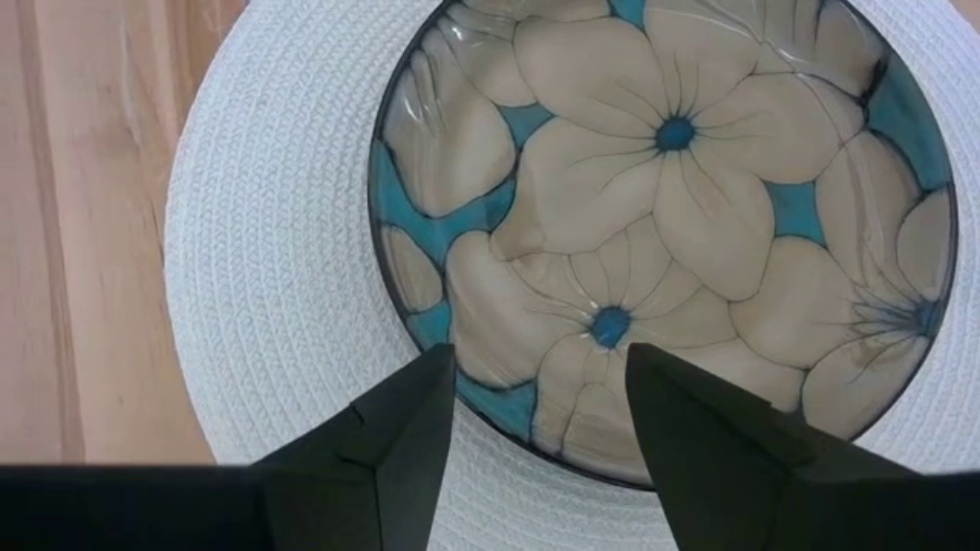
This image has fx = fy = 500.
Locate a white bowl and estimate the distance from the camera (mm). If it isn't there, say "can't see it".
can't see it

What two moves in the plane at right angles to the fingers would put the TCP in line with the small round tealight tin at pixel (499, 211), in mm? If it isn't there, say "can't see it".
can't see it

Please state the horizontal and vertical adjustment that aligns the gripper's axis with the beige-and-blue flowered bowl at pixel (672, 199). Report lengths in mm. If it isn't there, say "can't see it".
60mm to the right, 16mm up

